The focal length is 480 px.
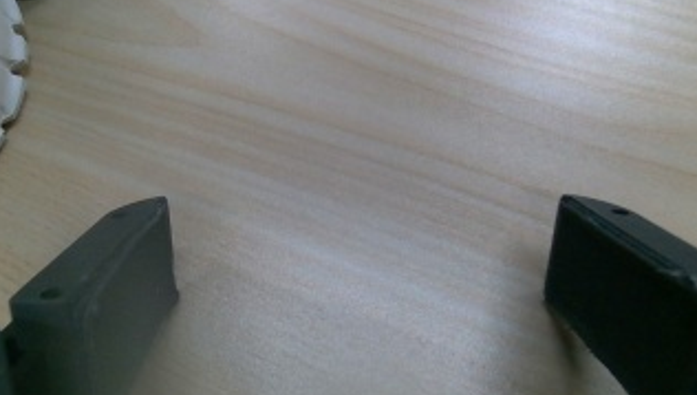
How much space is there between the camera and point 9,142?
11.8 cm

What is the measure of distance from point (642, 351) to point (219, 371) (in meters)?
0.073

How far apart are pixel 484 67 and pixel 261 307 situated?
0.291ft

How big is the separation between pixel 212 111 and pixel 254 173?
0.075 ft

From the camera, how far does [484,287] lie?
0.106 m

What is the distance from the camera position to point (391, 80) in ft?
0.434

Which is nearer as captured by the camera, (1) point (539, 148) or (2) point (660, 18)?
(1) point (539, 148)

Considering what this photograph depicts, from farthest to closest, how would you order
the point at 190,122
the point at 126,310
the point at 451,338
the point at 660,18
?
the point at 660,18 → the point at 190,122 → the point at 451,338 → the point at 126,310

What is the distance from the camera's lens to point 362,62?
135 mm

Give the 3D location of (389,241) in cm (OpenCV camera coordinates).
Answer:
(0.9, 1.0, 11.0)

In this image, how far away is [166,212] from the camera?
87 mm

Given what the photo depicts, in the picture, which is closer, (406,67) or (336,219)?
(336,219)

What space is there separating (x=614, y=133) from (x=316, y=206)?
0.079 metres

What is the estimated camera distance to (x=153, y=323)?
8.0cm

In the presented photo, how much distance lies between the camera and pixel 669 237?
0.247 feet

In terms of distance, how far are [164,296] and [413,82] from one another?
0.276 ft

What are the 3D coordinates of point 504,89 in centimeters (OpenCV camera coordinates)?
(4.2, -2.9, 13.2)

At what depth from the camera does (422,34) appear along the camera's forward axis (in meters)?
0.141

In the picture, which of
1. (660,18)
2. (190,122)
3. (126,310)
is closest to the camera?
(126,310)

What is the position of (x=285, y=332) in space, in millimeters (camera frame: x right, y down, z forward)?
(-13, 28, 100)

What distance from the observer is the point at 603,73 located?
13.6 centimetres

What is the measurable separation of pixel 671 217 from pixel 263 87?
10.5cm
